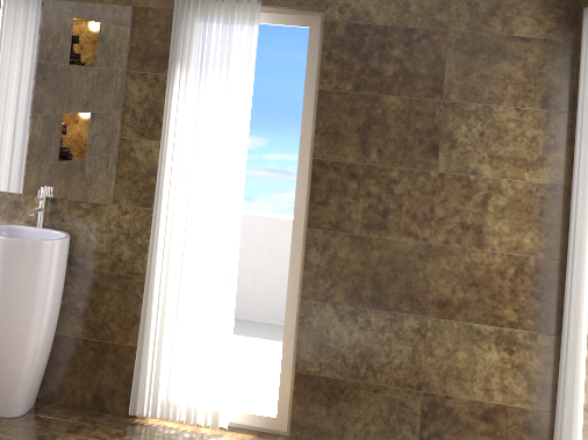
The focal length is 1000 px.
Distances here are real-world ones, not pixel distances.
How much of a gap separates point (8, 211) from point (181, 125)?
1.10m

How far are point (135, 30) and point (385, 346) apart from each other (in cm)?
207

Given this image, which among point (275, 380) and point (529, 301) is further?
point (275, 380)

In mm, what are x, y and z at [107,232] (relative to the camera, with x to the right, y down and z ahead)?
(-999, 66, 5496)

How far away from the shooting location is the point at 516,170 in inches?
203

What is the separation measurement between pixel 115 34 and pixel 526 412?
280 cm

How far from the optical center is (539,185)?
514 centimetres

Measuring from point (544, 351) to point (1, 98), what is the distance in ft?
10.1

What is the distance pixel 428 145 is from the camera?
519cm

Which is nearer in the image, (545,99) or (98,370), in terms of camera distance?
(545,99)

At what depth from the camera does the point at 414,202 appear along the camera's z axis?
17.2 ft

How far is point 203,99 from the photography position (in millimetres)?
5297

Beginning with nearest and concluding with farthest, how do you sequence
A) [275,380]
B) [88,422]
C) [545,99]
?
[545,99] → [88,422] → [275,380]

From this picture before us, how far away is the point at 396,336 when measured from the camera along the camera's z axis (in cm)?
533

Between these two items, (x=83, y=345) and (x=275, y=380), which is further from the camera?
(x=275, y=380)

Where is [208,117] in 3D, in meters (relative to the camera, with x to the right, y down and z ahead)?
(-0.45, -0.53, 5.31)

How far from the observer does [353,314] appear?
5.35 meters

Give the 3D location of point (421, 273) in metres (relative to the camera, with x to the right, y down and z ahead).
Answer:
(0.63, 0.25, 5.27)

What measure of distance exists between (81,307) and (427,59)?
2249 millimetres

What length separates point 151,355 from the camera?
5.49 metres

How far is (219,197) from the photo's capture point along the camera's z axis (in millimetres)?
5379

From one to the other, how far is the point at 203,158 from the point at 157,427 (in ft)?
4.50

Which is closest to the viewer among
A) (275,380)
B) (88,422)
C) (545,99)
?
(545,99)
